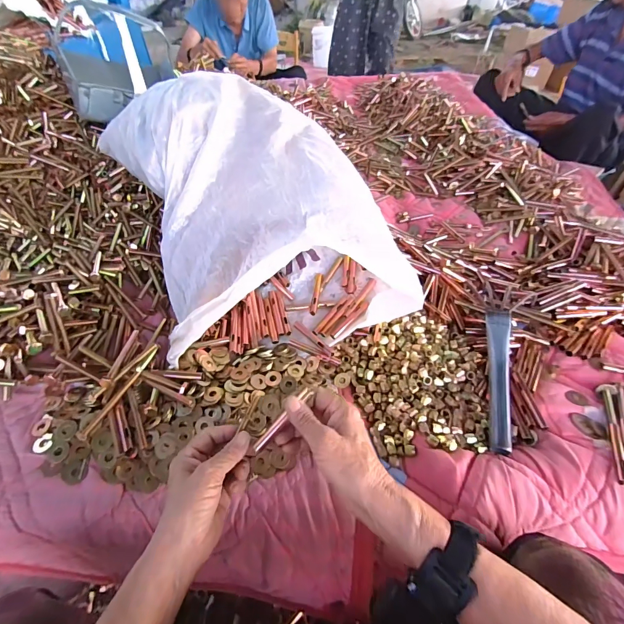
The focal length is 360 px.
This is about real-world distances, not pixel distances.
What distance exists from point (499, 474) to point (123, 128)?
2.775 feet

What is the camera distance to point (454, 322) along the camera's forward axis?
63.7cm

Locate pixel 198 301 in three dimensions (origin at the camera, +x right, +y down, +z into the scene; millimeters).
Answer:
(-176, -19, 531)

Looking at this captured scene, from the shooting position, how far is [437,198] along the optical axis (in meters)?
0.961

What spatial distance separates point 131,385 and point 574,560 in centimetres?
51.0

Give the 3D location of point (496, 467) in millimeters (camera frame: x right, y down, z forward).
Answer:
(215, 180, 454)

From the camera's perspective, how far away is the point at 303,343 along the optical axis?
1.838ft

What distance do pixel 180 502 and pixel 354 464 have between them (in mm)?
165

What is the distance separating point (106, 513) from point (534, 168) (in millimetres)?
1121

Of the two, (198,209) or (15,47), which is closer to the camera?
(198,209)

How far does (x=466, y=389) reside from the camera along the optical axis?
546 millimetres

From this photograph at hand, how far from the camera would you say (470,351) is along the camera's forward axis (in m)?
0.578

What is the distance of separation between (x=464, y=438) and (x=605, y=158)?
1.370 m

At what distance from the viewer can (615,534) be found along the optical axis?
0.456m

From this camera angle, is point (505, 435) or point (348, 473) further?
point (505, 435)

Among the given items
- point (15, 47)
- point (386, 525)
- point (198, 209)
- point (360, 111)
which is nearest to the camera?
point (386, 525)

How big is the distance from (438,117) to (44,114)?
1142mm

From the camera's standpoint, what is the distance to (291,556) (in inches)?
16.49

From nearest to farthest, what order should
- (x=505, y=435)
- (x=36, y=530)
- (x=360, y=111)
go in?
(x=36, y=530) < (x=505, y=435) < (x=360, y=111)

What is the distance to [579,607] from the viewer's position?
0.324 meters

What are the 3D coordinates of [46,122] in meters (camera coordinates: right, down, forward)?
(-0.671, -0.481, 0.811)

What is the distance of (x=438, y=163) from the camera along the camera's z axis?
3.273 ft
